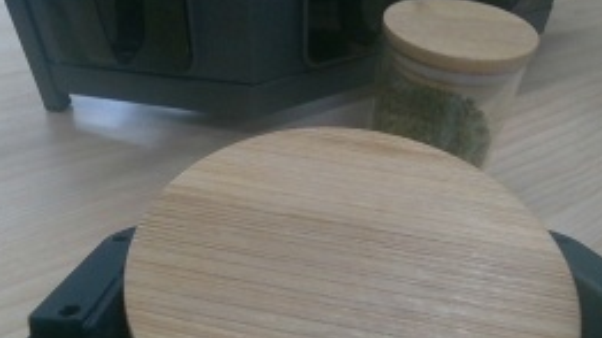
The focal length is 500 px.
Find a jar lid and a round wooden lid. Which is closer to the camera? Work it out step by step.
Jar lid: at (462, 35), depth ≈ 21.1 cm
Round wooden lid: at (354, 306), depth ≈ 6.0 cm
Depths: 6.0 < 21.1
Answer: round wooden lid
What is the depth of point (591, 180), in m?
0.281
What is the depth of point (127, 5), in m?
0.246
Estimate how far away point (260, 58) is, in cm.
25.9
